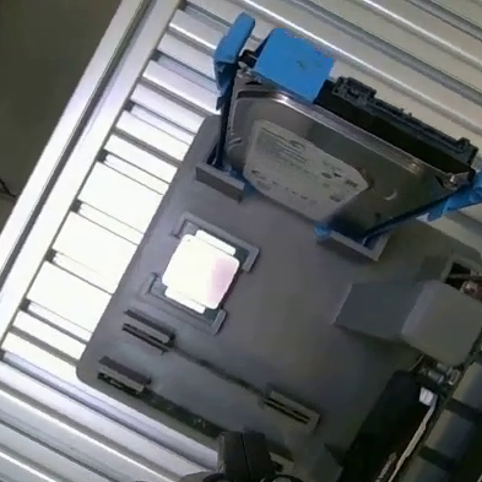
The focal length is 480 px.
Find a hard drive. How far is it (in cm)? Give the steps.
Location: (330, 164)
Opposite edges: (232, 99), (436, 201)
Apparent size = sqrt((436 - 232)**2 + (201 - 99)**2) = 228 px
Real size ~ 9.8 cm
Depth = focal length * real size / apparent size = 480 * 9.8 / 228 = 20.6 cm
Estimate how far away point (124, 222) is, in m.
0.341
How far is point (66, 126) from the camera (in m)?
0.339
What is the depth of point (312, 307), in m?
0.332
